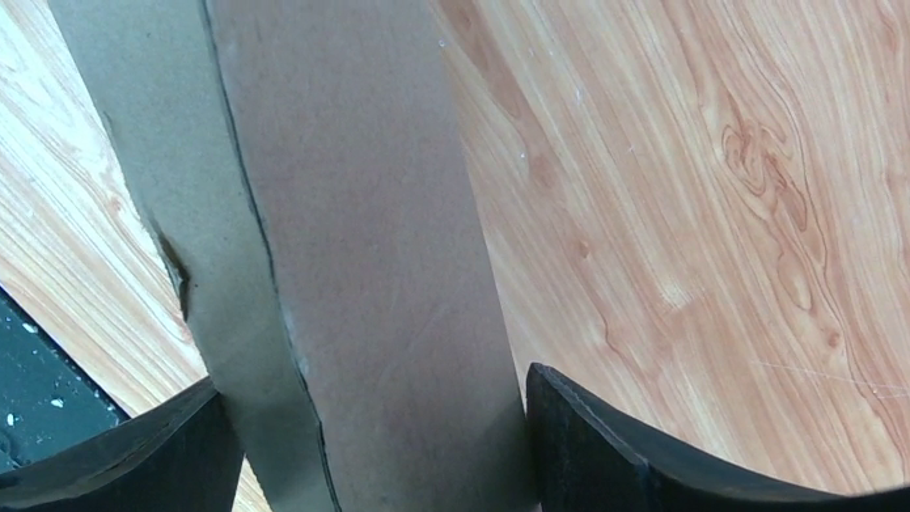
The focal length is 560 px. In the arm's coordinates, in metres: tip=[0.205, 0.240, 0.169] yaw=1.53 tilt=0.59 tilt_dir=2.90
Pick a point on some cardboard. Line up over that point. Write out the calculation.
Cardboard: pixel (296, 177)
Where the gripper would land: (363, 378)
Offset right in the image ≈ -0.013 m
Offset up in the image ≈ 0.055 m
Image right, in the arm's axes = (cos(yaw), sin(yaw)) = (cos(1.53), sin(1.53)) = (0.041, 0.999)
Image up, in the arm's axes = (-sin(yaw), cos(yaw)) = (-0.999, 0.041)
Move = offset right * image right + offset up * image up = -0.013 * (0.041, 0.999) + 0.055 * (-0.999, 0.041) = (-0.055, -0.011) m
New position = tip + move = (0.205, 0.240) + (-0.055, -0.011) = (0.150, 0.229) m
Distance to move = sqrt((-0.055)^2 + (-0.011)^2) = 0.056 m
Lined up to begin with (within 0.02 m)? 0.056 >= 0.02, so no
